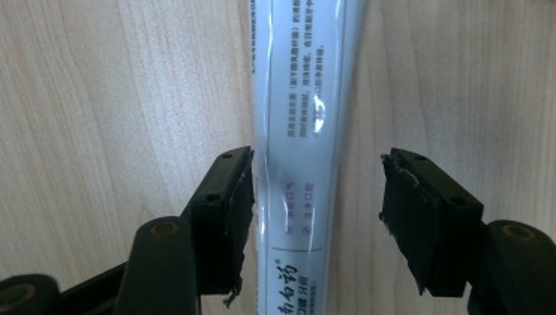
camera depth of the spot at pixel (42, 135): 5in
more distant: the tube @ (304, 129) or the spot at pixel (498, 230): the tube @ (304, 129)
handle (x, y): handle not found
